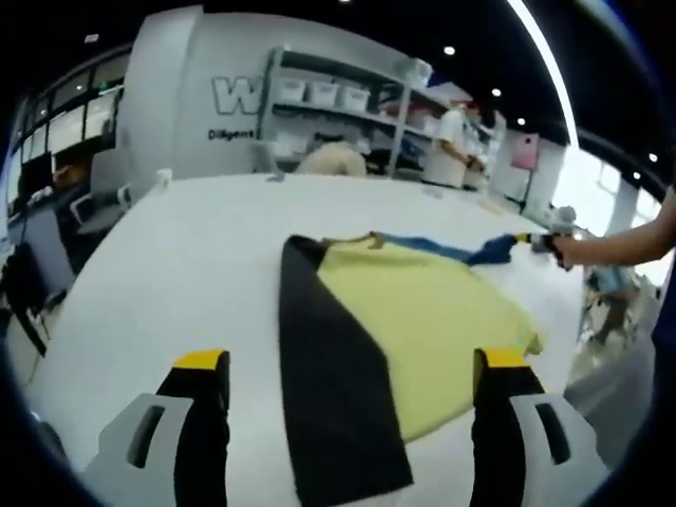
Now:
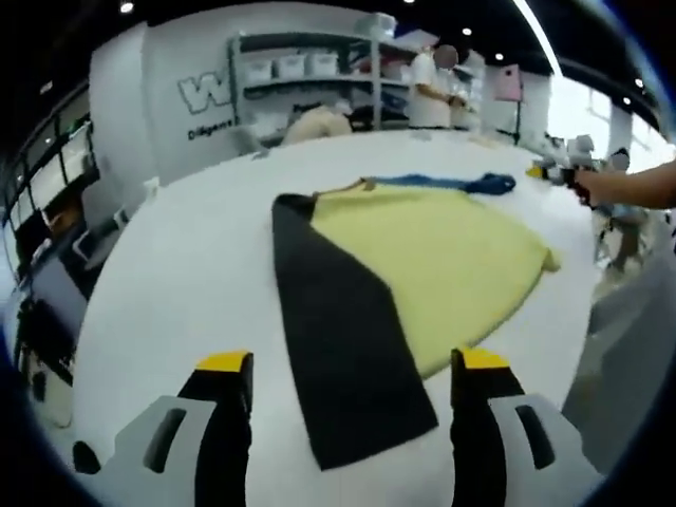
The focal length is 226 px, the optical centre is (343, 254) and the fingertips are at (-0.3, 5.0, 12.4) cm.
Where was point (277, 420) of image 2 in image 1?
[266, 455]
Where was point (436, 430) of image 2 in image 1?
[411, 487]
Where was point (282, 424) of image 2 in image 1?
[270, 459]
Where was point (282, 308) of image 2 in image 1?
[280, 353]
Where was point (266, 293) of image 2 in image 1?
[265, 331]
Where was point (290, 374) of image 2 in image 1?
[282, 417]
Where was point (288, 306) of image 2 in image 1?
[287, 354]
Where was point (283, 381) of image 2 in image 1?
[275, 419]
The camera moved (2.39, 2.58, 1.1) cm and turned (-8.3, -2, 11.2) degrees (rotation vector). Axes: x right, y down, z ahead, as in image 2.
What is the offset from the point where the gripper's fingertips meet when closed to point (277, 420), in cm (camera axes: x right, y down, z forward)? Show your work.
In image 1: (266, 455)
Lens distortion: too large to triangulate
Depth ≈ 13.9 cm
Right of the camera ≈ -5.3 cm
Down from the camera ≈ 13.3 cm
Offset = (right, down, depth) - fingertips = (-5.3, 13.3, 13.9) - (-0.3, 5.0, 12.4) = (-5.0, 8.3, 1.5) cm
Between the fingers? no
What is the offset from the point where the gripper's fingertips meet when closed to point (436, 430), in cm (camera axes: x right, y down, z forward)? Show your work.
In image 1: (411, 487)
Lens distortion: too large to triangulate
Depth ≈ 13.3 cm
Right of the camera ≈ 7.8 cm
Down from the camera ≈ 14.6 cm
Offset = (right, down, depth) - fingertips = (7.8, 14.6, 13.3) - (-0.3, 5.0, 12.4) = (8.1, 9.6, 0.9) cm
Between the fingers? no
